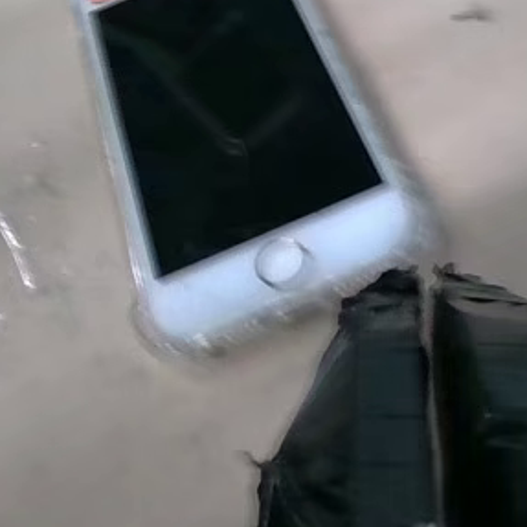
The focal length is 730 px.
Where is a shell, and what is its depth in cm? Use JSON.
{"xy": [149, 327], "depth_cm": 14.7}
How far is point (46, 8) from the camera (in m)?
0.204
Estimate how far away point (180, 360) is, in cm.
14.2
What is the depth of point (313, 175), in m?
0.154
